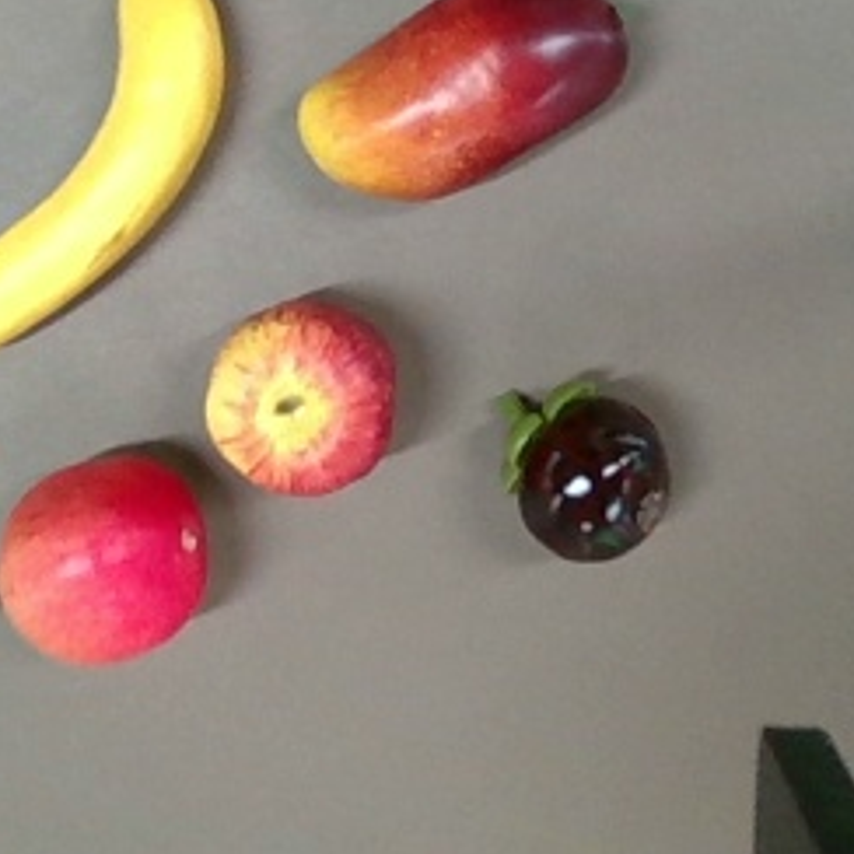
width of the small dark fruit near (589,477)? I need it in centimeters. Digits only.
5.9
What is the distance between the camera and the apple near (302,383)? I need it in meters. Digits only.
0.481
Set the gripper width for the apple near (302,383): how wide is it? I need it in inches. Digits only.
2.6
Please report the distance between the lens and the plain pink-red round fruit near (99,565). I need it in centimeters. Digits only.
48.8
